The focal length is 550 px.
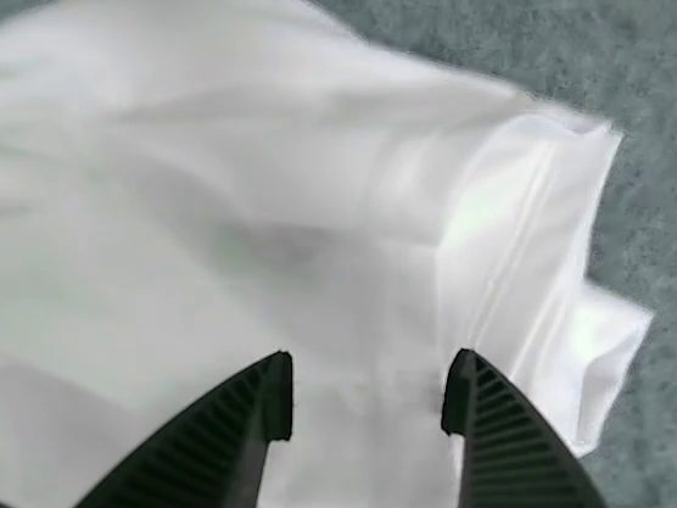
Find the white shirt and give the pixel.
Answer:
[229,206]

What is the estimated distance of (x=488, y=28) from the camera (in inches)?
6.93

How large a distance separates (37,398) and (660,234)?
0.592 ft

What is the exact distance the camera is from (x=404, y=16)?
0.578ft

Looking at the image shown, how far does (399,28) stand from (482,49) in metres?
0.03

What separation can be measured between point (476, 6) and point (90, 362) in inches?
6.10

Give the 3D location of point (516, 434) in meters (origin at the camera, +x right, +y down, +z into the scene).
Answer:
(0.032, 0.032, 0.098)

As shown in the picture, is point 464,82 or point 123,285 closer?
point 123,285

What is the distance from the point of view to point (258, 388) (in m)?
0.11

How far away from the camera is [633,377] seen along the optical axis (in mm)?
159

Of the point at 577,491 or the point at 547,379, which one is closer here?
the point at 577,491

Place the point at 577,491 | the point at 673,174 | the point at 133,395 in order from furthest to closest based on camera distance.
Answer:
the point at 673,174 → the point at 133,395 → the point at 577,491

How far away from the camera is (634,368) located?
15.9 centimetres

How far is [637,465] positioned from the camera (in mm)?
154

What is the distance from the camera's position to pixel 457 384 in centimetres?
11.6

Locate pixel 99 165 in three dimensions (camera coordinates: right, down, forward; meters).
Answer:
(-0.064, -0.024, 0.151)

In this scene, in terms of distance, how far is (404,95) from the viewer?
0.566ft

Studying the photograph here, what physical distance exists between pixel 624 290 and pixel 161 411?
0.13 m
